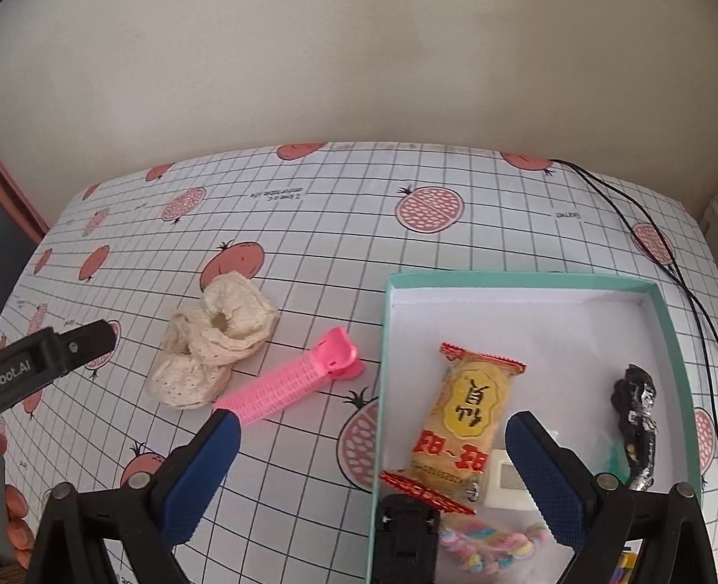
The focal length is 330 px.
Q: Find the real distance, not the image one, between the yellow snack packet at (462, 420) and point (119, 267). (in centimetres)
A: 43.7
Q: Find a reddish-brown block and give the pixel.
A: not in the image
Q: which is deeper point (418, 458) or point (204, 303)
A: point (204, 303)
Q: Find the worktop. Give the pixel, then the depth in centimetres.
A: (312, 241), 30.3 centimetres
Q: Which is further off, point (177, 470) or the pink hair clip?
A: pink hair clip
